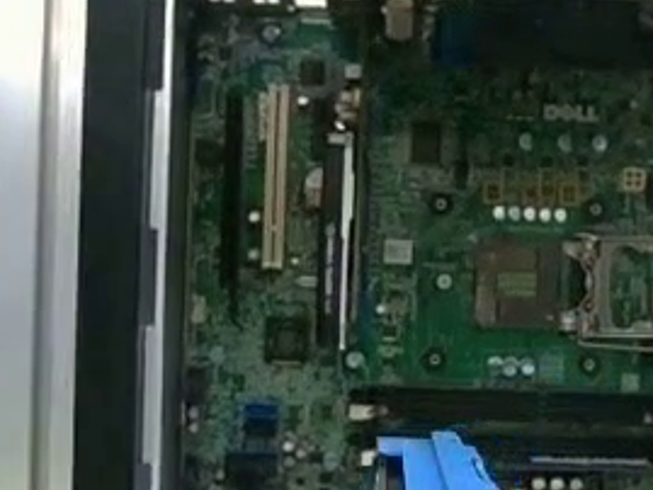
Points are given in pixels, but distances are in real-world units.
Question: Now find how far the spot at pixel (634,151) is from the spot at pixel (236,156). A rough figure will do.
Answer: about 192 millimetres

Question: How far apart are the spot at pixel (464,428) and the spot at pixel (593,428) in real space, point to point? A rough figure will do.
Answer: about 62 millimetres

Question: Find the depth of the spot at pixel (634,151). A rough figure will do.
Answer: about 463 millimetres

